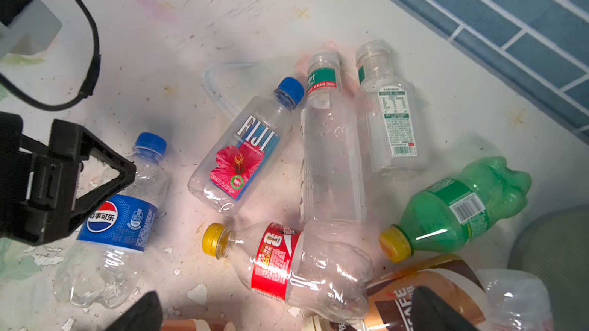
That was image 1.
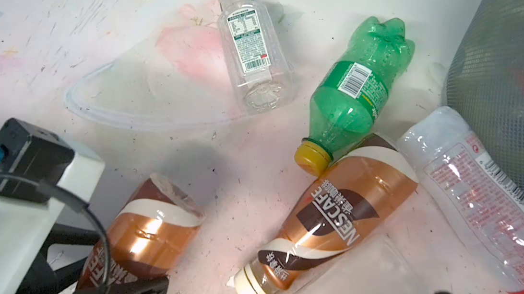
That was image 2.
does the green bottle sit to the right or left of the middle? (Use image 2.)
right
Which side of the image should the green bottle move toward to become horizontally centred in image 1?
left
